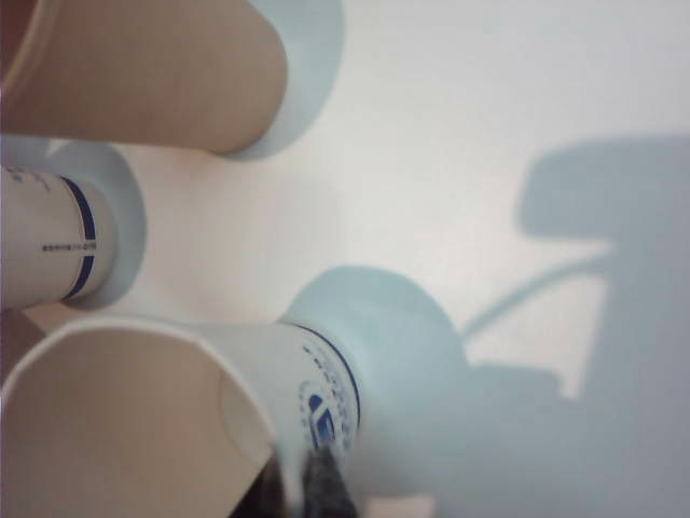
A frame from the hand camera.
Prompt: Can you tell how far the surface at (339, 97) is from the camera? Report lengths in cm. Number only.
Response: 16.9

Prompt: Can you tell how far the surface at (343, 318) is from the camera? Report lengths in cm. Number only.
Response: 17.2

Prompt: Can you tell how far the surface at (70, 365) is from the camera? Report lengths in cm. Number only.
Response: 10.9

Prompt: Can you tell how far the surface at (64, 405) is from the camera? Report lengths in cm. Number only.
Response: 11.0

